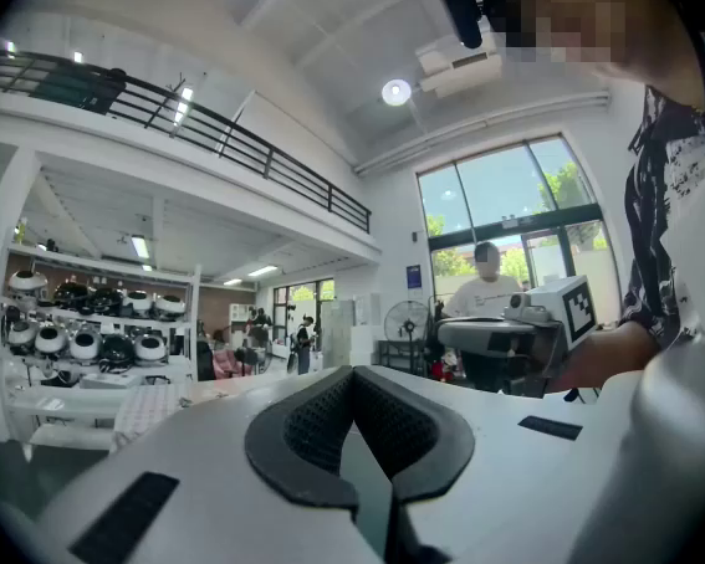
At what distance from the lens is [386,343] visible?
12.624 feet

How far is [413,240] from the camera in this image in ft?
12.551

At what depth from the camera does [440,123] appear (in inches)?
129.74

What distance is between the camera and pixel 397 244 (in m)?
4.068

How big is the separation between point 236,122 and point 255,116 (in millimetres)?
429

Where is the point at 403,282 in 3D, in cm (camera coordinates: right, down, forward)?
(106.5, 1.6, 387.4)

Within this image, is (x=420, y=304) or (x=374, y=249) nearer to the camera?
(x=420, y=304)

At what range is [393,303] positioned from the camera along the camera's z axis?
3938 mm

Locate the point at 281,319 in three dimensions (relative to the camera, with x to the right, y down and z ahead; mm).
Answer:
(-2420, 1317, 6172)

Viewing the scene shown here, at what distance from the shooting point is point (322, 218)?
2.789 meters

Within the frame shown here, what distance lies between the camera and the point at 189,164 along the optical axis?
4.343ft

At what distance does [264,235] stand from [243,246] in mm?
787

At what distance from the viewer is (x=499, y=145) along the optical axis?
3.002 m

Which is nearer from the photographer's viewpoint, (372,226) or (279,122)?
(279,122)

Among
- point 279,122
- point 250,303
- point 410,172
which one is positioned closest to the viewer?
point 279,122

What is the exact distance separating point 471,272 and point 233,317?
708.4 centimetres

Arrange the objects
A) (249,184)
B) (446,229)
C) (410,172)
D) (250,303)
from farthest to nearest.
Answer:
(250,303) → (410,172) → (446,229) → (249,184)

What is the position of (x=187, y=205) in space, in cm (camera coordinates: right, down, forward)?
(-226.1, -103.3, 195.4)

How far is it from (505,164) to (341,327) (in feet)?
16.917

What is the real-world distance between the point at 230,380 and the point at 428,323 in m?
3.202

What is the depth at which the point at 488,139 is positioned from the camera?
2949mm

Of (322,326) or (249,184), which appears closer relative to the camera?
(249,184)

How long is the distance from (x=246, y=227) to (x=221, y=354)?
8.253ft
